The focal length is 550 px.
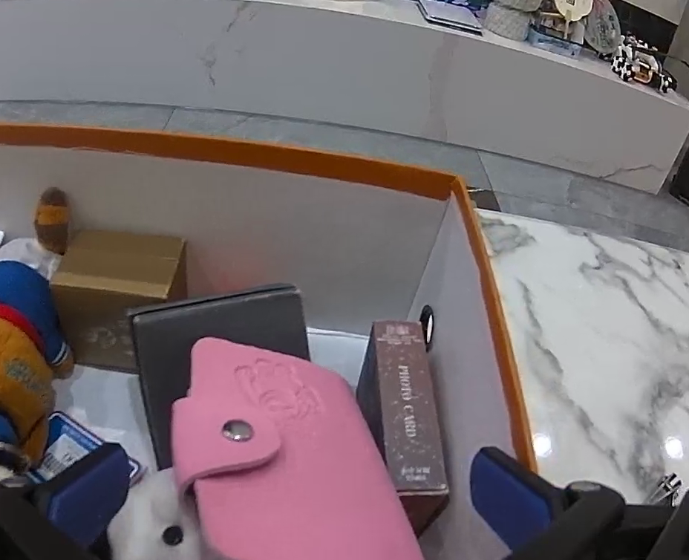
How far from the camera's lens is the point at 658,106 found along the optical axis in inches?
52.65

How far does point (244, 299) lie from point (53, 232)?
110mm

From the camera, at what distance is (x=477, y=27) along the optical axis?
129.4cm

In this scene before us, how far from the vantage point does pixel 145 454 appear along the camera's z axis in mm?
243

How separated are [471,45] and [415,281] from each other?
116.0 cm

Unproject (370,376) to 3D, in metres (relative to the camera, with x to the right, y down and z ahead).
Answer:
(0.012, 0.043, 0.243)

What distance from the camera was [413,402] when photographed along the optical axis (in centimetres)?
22.4

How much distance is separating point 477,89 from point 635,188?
2.022 ft

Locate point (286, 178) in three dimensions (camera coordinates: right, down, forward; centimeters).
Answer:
(-2.6, -4.6, 24.9)

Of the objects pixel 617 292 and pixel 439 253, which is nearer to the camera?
pixel 439 253

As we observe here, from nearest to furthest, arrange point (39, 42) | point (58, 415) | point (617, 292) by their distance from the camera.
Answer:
point (58, 415) → point (617, 292) → point (39, 42)

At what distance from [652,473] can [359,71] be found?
3.941 feet

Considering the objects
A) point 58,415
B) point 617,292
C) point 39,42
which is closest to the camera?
point 58,415

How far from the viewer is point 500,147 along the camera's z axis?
144.0cm

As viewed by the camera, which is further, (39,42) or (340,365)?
(39,42)

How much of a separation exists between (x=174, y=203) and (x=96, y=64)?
123.1 centimetres

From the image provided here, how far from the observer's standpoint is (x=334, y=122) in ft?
4.575

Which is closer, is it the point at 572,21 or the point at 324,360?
the point at 324,360

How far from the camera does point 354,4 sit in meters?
1.260

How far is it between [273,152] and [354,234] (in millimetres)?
58

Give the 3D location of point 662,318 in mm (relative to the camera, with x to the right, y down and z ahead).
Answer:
(265, 27, 404)

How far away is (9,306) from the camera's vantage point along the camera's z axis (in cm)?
22.4

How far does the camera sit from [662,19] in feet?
4.570
